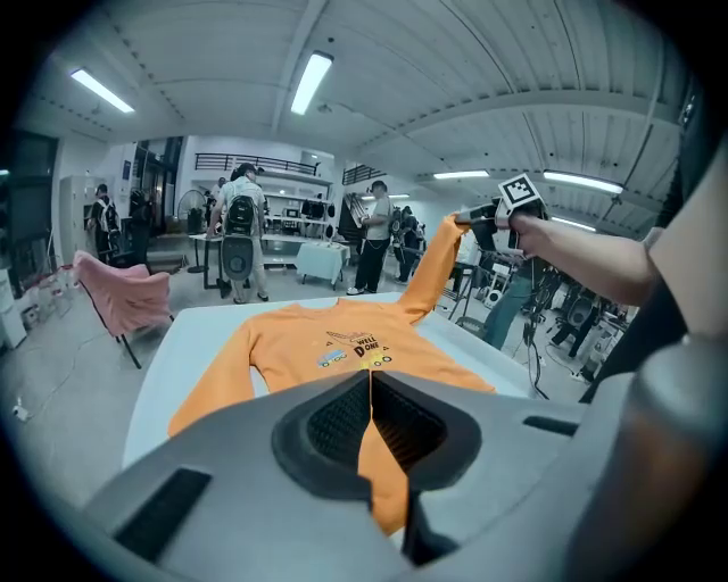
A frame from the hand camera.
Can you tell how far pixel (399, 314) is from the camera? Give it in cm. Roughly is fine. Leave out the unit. 49
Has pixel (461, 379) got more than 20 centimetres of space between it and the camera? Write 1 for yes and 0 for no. 1
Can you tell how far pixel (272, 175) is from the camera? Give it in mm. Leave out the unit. 2587
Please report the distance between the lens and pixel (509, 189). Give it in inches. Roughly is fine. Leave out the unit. 10
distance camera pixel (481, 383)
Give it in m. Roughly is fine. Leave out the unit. 0.27
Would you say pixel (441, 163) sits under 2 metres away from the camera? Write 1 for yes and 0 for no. 0
